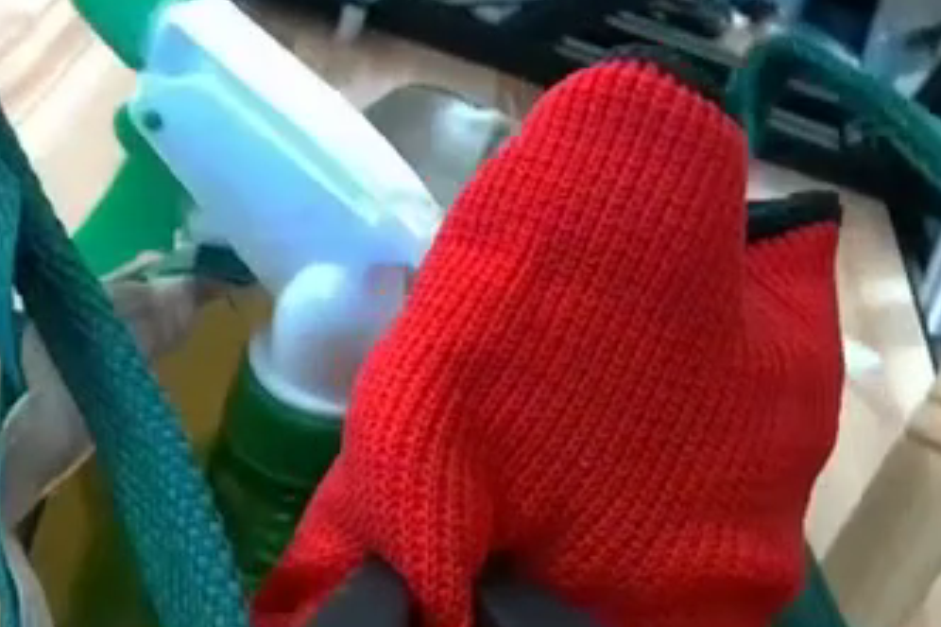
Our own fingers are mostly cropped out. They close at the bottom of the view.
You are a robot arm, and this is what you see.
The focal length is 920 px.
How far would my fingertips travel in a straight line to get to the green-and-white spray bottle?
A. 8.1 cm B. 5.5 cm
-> A
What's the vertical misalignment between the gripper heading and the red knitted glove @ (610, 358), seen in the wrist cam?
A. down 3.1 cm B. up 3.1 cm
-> B
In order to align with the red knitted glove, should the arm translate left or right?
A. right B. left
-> A
